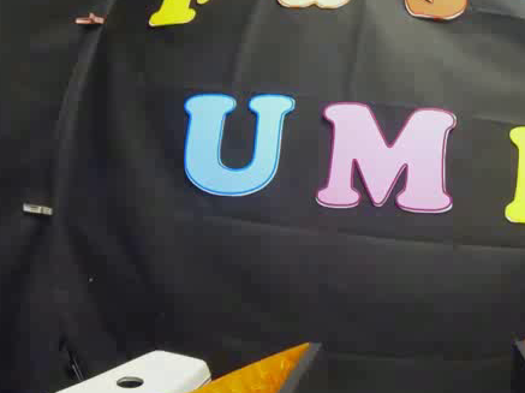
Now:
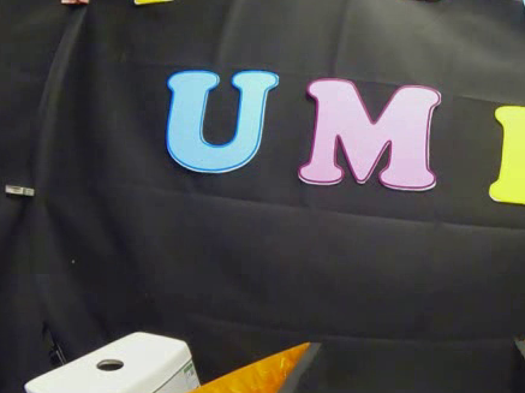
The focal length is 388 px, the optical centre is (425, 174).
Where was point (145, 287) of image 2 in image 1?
[163, 307]
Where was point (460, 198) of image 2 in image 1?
[477, 220]
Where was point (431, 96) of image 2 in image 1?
[447, 119]
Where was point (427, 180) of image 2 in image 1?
[443, 203]
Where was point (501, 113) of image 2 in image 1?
[516, 134]
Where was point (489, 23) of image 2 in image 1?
[502, 43]
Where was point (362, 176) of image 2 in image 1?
[379, 199]
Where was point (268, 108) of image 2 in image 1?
[285, 132]
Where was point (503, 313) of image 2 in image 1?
[520, 331]
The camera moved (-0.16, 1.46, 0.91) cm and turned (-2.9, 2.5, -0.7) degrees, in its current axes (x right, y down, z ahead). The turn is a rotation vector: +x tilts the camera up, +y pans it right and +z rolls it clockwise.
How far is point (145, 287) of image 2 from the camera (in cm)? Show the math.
In image 1: (163, 307)
Lens distortion: too large to triangulate
Depth by eye ≈ 86.2 cm
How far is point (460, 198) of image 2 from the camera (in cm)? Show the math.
In image 1: (477, 220)
Lens distortion: too large to triangulate
Depth by eye ≈ 101.1 cm
